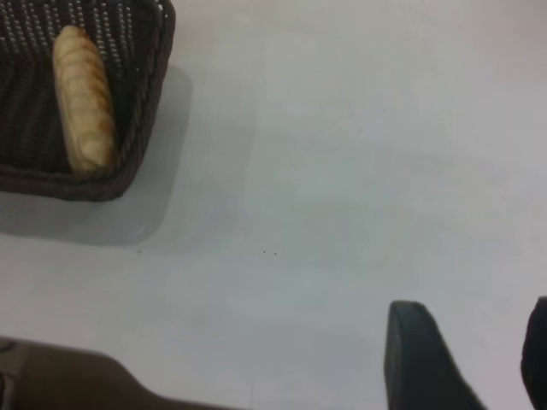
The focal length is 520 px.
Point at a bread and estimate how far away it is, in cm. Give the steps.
Location: (84, 98)
Edges: (58, 102), (109, 93)
Span in pixels = √((109 - 58)² + (102 - 93)²) = 52 px
True span ≈ 4.0 cm
Distance from the camera = focal length · true span / span in pixels = 520 · 4.0 / 52 = 40.0 cm
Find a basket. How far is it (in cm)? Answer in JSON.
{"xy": [132, 32], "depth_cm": 46.5}
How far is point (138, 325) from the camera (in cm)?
41.2
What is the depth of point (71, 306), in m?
0.416
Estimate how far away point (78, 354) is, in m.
0.402
